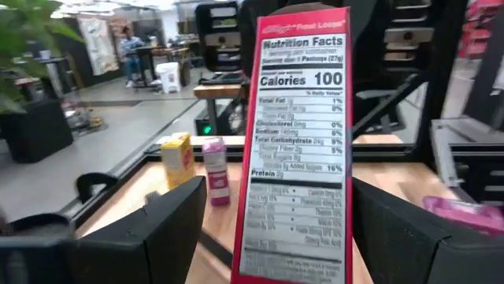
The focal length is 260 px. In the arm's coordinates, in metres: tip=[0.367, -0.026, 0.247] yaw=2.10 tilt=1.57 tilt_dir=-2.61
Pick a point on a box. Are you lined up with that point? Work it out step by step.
Box: pixel (298, 150)
Where the gripper would land, going straight down: (277, 188)
Gap right in the picture ≈ 0.009 m
Gap up in the picture ≈ -0.005 m, after correcting for the viewing angle (in raw pixels, the point is above the landing spot)
Picture right, in the arm's axes = (cos(yaw), sin(yaw)) = (cos(2.10), sin(2.10)) = (-0.505, 0.863)
Picture up, in the arm's axes = (-sin(yaw), cos(yaw)) = (-0.863, -0.505)
Move = gap right · picture right + gap up · picture up = 0.009 · (-0.505, 0.863) + (-0.005) · (-0.863, -0.505) = (0.000, 0.010) m
New position = tip + move = (0.367, -0.026) + (0.000, 0.010) = (0.367, -0.016) m
Distance to move = √(0.000² + 0.010²) = 0.010 m
Lined up (within 0.02 m)? 0.010 < 0.02, so yes
